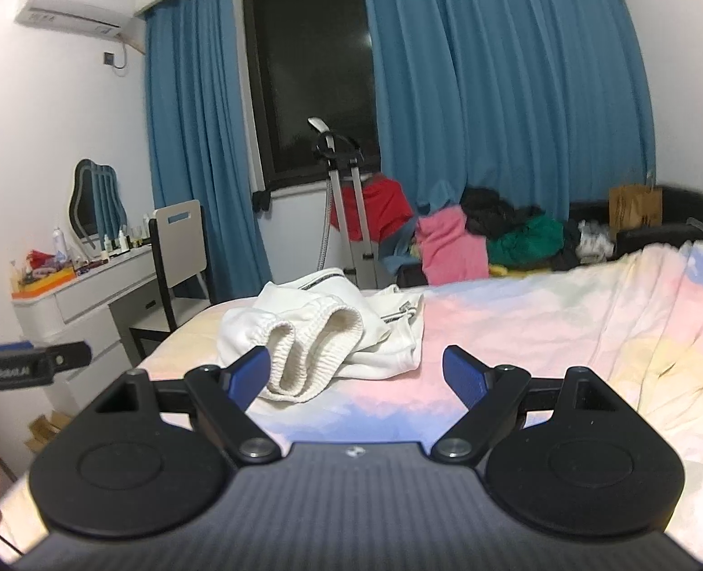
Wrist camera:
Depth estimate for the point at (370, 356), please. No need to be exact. 50 cm.
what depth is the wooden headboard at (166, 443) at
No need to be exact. Not visible.
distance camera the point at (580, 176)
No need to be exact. 146 cm.
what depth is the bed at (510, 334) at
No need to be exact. 52 cm.
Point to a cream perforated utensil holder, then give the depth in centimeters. Not in view.
